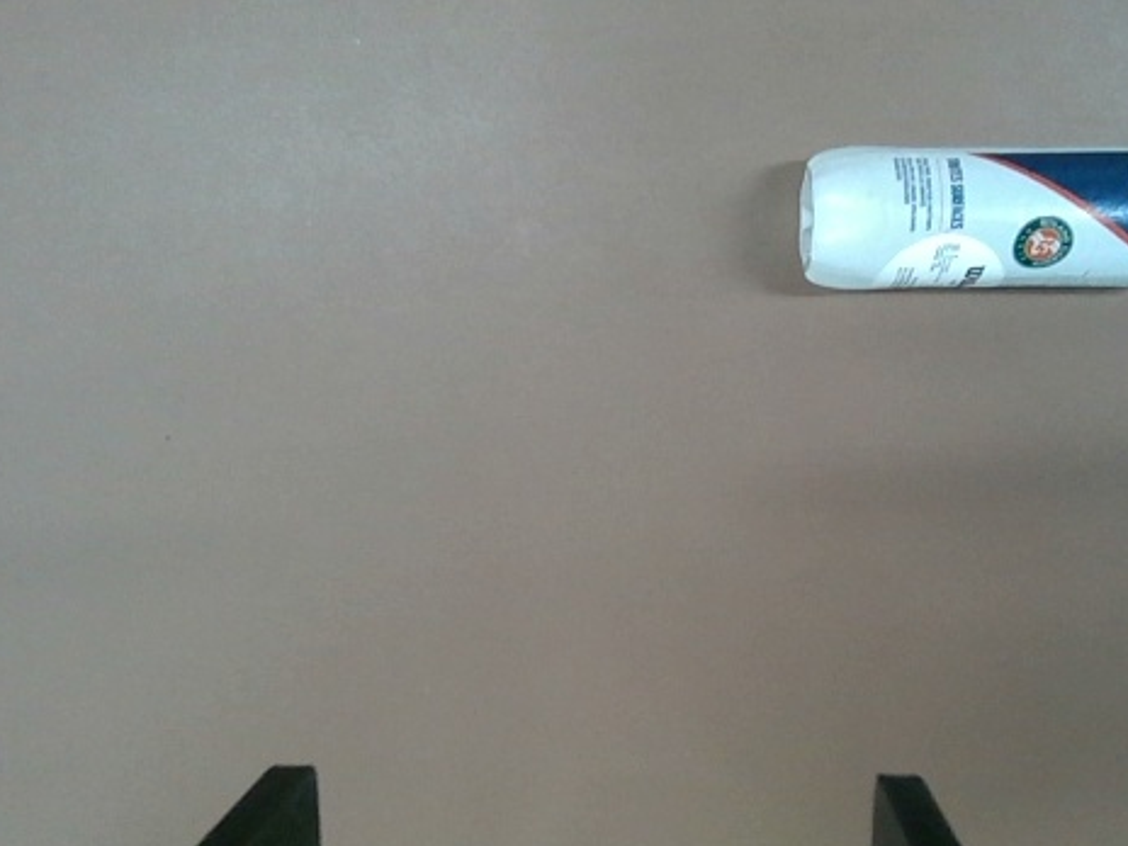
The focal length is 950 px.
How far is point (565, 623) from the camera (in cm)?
62.3
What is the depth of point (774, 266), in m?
0.560
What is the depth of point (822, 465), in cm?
59.1
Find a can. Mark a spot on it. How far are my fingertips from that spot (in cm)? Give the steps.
Where the fingertips would meet: pixel (597, 828), depth ≈ 16.4 cm
Can: pixel (895, 217), depth ≈ 48.0 cm
Ahead = object depth − fingertip depth = 48.0 − 16.4 = 31.6 cm
Right of the fingertips ≈ 13.2 cm
Down from the fingertips ≈ -19.2 cm
Total distance = √(ahead² + right² + down²) = √(31.6² + 13.2² + (-19.2)²) = 39.3 cm
